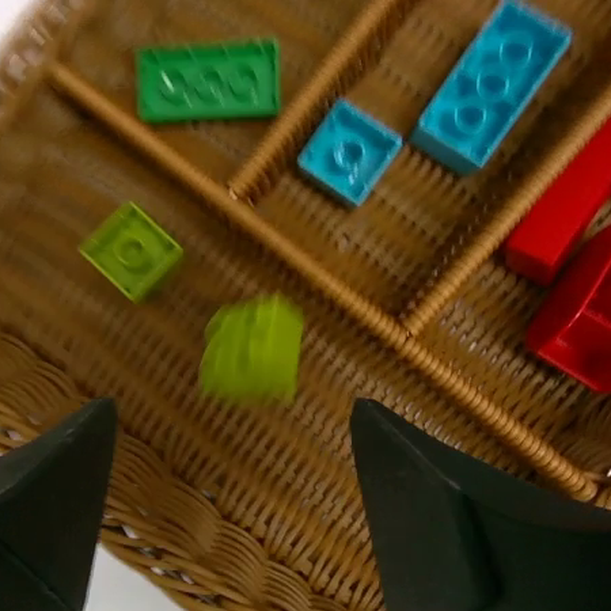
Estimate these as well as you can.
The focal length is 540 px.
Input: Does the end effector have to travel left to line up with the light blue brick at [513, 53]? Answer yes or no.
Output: No.
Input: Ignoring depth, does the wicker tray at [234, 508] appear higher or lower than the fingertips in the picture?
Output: In the picture, the wicker tray at [234, 508] appears lower than the fingertips.
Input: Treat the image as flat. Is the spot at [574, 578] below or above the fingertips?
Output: In the image, the spot at [574, 578] is below the fingertips.
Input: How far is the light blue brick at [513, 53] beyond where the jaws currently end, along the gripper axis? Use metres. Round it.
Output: 0.15 metres from the fingertips.
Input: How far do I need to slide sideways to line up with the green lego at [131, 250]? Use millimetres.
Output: 46 millimetres left, roughly.
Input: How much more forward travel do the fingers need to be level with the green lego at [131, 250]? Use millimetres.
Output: About 104 millimetres, forward only.
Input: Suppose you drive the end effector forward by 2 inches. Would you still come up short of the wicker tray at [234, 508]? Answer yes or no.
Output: No.
